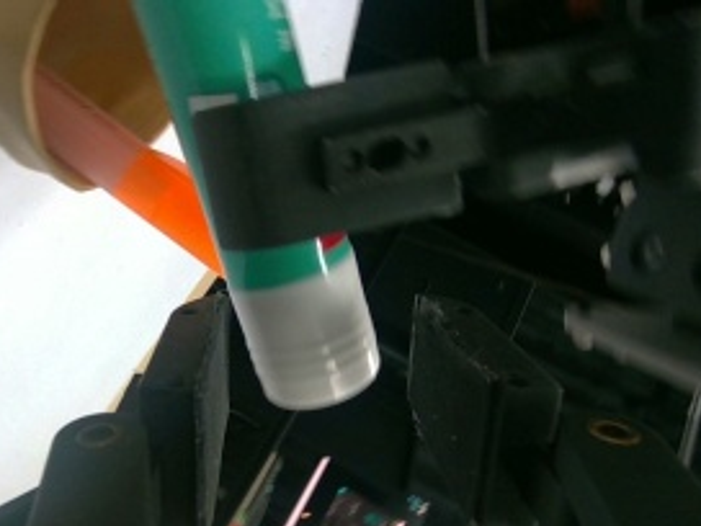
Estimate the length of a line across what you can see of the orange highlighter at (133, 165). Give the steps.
Physical size ≈ 1.6 cm
Edges: (112, 195), (148, 145)
Size in the image = √((148 − 112)² + (195 − 145)²) = 62 px
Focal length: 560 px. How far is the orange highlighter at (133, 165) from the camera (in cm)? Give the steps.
Depth = focal length × physical size ÷ size in the image = 560 × 1.6 ÷ 62 = 14.5 cm
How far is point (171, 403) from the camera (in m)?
0.09
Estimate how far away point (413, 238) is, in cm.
155.6
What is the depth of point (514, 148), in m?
0.07
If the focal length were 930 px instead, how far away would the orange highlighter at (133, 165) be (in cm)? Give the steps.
Depth = focal length × physical size ÷ size in the image = 930 × 1.6 ÷ 62 = 24.0 cm
